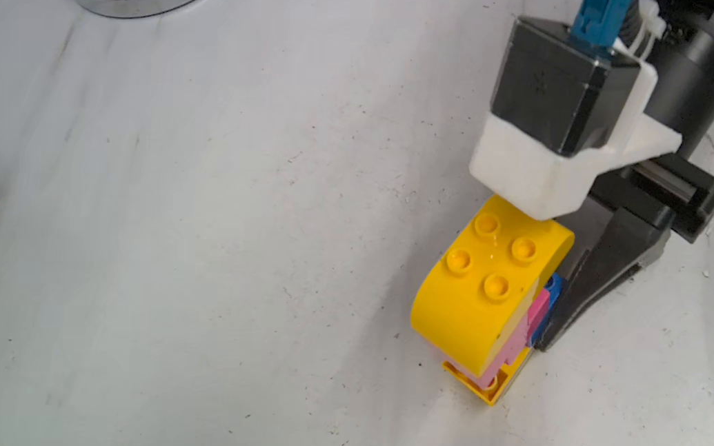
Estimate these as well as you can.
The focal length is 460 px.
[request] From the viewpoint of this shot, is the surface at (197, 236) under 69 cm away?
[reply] Yes
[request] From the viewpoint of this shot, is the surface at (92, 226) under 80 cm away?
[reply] Yes
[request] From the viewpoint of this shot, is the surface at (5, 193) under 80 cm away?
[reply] Yes
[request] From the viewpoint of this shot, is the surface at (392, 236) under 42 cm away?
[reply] Yes
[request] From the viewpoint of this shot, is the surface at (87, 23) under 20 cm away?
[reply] No
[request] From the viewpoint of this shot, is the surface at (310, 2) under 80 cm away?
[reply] Yes
